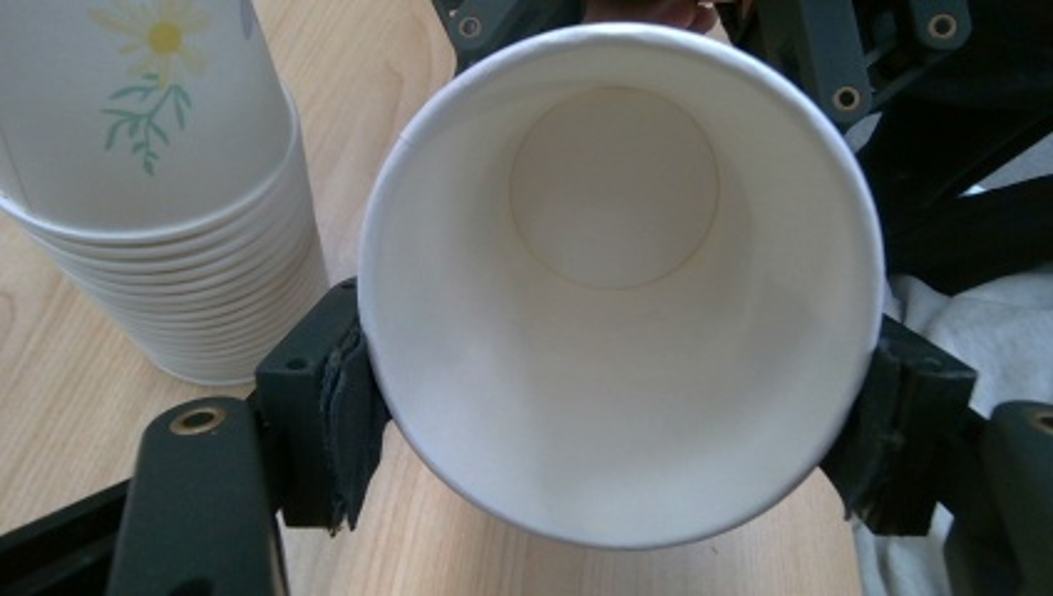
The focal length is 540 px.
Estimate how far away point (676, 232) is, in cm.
11.8
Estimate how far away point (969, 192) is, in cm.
33.1
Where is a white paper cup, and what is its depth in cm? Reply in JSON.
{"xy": [619, 266], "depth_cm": 12.8}
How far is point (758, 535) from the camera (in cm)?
21.5
